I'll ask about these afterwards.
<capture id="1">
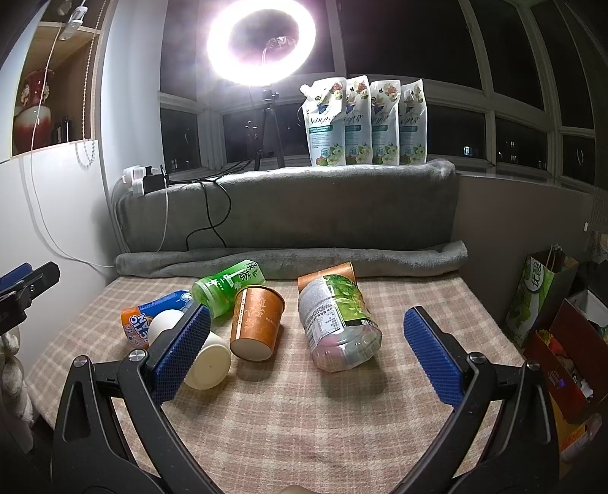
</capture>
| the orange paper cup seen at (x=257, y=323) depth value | 26 cm. |
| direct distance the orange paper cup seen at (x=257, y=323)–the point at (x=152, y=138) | 79 cm. |
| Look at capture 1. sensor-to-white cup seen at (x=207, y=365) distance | 21 cm. |
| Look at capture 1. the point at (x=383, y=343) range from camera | 27 cm. |
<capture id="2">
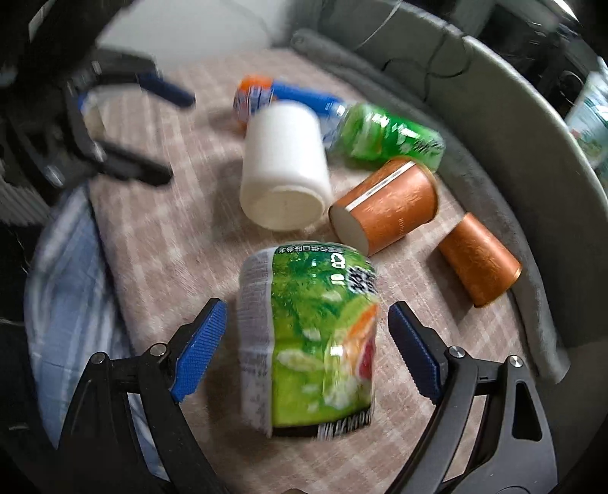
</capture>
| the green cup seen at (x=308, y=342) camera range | 9 cm. |
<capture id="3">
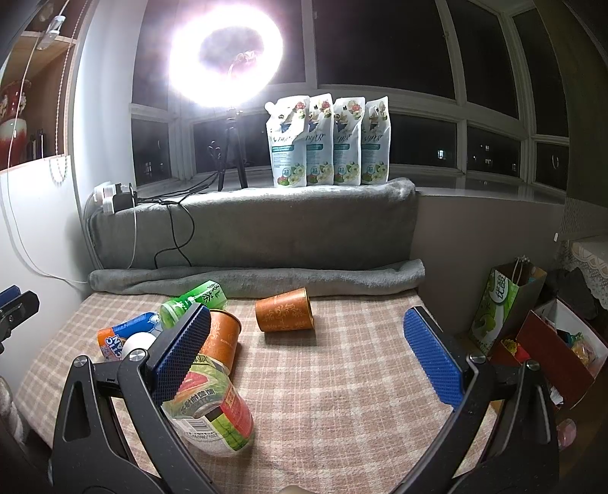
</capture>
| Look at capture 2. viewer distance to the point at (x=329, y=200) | 17 cm. |
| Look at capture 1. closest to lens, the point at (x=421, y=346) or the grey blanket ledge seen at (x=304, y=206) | The point at (x=421, y=346). |
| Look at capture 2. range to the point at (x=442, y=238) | 24 cm. |
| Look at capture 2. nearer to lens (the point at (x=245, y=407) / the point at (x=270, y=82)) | The point at (x=245, y=407). |
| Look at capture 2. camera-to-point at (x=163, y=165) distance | 11 cm. |
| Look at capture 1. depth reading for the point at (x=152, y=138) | 65 cm. |
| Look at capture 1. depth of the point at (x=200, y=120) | 104 cm. |
